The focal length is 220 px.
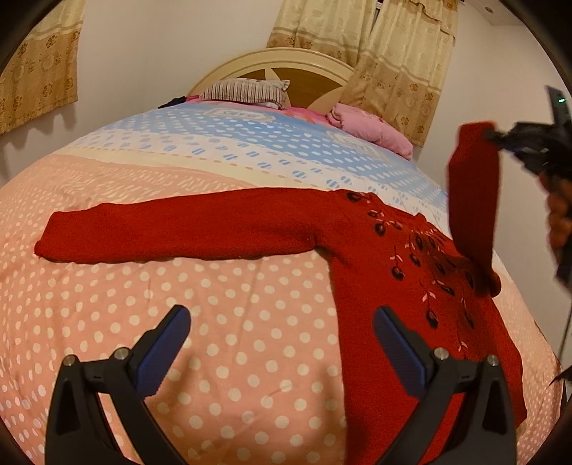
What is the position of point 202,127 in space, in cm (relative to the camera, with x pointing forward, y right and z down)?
(61.7, -25.2, -38.1)

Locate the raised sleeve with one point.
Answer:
(472, 193)

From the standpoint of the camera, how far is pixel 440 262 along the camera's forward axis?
1.014 ft

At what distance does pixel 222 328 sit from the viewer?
16.4cm

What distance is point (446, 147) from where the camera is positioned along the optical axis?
4.885ft

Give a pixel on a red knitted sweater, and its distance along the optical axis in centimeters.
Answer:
[386, 272], 24.8 centimeters

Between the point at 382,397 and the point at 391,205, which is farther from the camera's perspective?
the point at 391,205

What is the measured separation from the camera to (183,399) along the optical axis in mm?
112

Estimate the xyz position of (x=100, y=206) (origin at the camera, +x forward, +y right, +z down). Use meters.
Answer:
(0.221, -0.243, -0.051)

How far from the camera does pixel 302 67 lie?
1.29m

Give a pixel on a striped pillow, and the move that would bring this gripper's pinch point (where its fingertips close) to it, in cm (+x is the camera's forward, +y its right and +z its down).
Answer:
(247, 91), offset (111.3, -22.1, -108.7)

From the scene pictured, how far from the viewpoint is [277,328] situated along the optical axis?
0.577ft

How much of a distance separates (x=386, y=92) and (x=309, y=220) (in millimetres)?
1762

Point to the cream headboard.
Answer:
[279,66]

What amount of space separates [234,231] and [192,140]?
0.37 metres

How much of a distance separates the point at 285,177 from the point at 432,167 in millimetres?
2024

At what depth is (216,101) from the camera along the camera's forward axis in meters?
1.18

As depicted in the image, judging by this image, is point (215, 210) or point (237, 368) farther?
point (215, 210)

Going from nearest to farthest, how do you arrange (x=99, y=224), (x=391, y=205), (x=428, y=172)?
1. (x=99, y=224)
2. (x=391, y=205)
3. (x=428, y=172)

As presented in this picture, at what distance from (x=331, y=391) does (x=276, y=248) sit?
6.36 inches

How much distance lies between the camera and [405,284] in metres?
0.24
